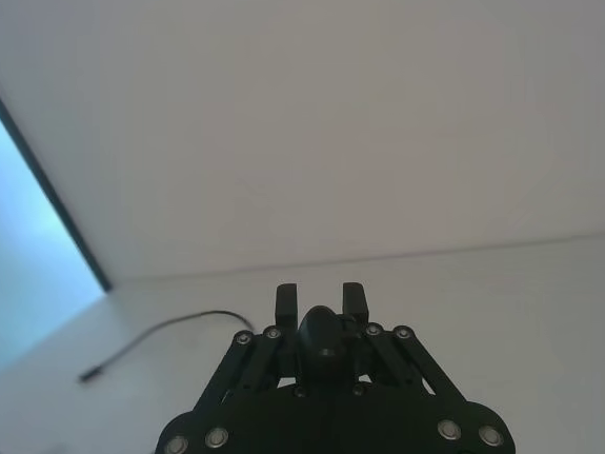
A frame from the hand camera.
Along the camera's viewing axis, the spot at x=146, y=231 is 34.6 inches out.
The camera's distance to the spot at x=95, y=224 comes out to 36.8 inches.
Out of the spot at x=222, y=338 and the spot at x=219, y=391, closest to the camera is the spot at x=219, y=391.
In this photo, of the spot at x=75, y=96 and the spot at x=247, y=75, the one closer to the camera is the spot at x=247, y=75.
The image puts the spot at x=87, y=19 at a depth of 26.6 inches.
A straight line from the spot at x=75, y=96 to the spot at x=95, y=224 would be 11.7 inches long.
